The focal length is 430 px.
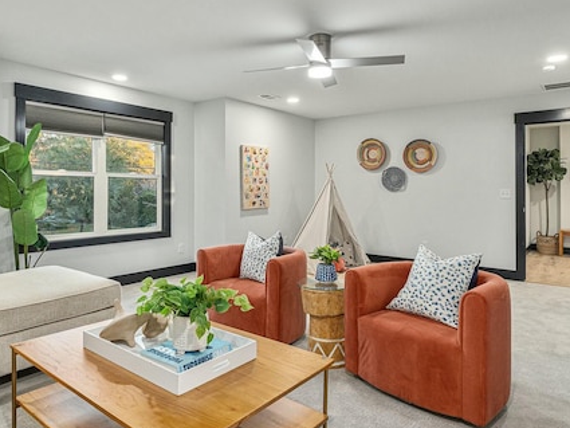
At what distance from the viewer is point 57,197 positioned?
4.36 meters

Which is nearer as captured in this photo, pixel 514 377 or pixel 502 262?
pixel 514 377

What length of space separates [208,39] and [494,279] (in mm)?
2657

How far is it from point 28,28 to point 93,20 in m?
0.56

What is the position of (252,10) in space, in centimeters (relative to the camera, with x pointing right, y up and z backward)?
(-22, 139, -285)

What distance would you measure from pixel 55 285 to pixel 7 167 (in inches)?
48.5

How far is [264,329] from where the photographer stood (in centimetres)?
313

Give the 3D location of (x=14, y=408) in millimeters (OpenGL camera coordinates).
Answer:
(-1270, -907, -1975)

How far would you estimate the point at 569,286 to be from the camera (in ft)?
18.0

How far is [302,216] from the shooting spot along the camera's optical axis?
711 cm

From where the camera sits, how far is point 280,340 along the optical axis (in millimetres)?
3111

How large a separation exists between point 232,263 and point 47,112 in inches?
99.4

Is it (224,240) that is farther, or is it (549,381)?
(224,240)

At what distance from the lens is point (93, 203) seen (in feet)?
15.4

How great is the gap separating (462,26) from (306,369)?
108 inches

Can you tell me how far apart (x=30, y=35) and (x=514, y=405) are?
414cm

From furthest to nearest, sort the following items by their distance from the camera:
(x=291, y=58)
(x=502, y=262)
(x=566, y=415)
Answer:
(x=502, y=262) > (x=291, y=58) > (x=566, y=415)

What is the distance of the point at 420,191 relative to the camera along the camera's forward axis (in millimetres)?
6453

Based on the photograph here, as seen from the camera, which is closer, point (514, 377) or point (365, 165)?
point (514, 377)

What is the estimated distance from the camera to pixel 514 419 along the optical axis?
7.86 ft

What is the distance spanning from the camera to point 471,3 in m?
2.85

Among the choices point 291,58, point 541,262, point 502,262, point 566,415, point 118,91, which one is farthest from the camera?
point 541,262

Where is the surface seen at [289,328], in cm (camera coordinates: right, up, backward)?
(2, -81, -317)
